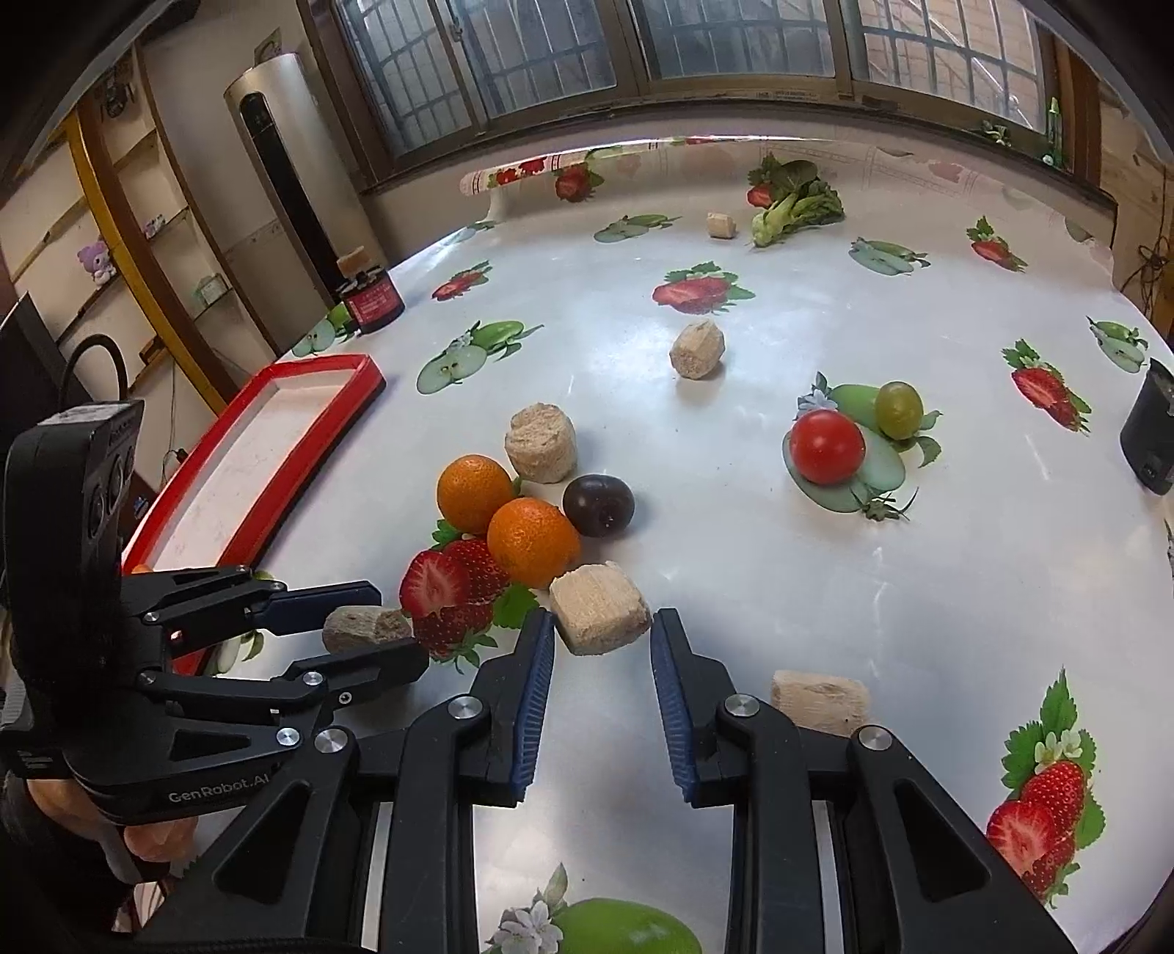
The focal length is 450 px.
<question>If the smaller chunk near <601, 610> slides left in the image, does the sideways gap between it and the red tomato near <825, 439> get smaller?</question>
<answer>no</answer>
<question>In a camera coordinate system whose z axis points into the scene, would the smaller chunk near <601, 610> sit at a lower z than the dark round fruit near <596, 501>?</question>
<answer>yes</answer>
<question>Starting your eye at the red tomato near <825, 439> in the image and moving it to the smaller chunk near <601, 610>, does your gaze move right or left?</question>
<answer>left</answer>
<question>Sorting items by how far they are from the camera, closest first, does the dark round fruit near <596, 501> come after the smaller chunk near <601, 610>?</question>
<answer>yes</answer>
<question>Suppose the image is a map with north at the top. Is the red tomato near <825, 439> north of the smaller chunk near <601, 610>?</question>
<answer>yes</answer>
